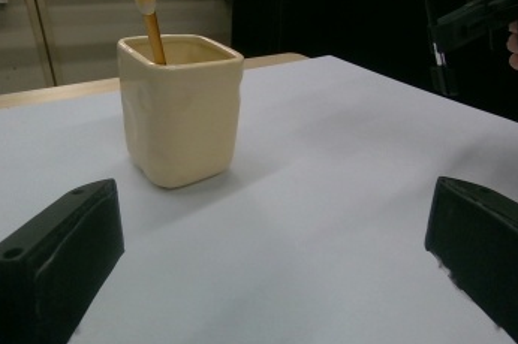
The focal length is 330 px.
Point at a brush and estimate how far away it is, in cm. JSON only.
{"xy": [144, 8], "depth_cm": 19.0}
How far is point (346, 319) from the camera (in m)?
0.20
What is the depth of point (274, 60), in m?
0.70
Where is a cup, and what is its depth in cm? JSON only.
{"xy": [180, 94], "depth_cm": 22.9}
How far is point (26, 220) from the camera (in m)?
0.24
